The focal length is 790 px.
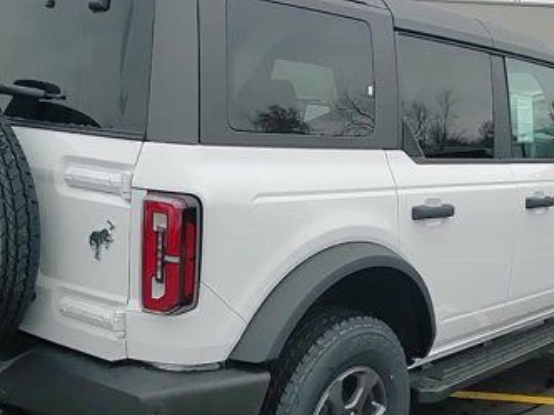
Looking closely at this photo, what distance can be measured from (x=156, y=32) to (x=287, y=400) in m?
1.25

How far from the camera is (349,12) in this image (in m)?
3.03

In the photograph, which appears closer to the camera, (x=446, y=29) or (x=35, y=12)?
(x=35, y=12)

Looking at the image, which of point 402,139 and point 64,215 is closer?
point 64,215

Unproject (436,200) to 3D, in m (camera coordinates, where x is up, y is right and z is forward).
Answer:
(0.03, 0.65, 3.22)

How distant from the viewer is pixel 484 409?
4.32 meters

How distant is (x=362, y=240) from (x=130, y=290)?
903mm

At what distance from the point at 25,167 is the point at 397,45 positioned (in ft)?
5.13

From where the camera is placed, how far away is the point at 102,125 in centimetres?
251

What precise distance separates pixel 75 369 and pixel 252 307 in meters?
0.59

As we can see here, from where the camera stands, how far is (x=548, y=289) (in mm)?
4115

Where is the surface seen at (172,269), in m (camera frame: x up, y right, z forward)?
(-0.18, -0.31, 2.31)

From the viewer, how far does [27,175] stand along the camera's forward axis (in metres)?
2.49

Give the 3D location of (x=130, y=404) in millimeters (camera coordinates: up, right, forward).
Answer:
(-581, -431, 2300)

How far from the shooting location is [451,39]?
3553mm

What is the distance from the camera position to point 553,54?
4394 millimetres

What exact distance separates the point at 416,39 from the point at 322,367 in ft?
4.88

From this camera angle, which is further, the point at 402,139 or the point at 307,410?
the point at 402,139

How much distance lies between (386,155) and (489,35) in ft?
3.77

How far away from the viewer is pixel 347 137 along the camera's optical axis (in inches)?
116

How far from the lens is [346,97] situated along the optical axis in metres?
2.99
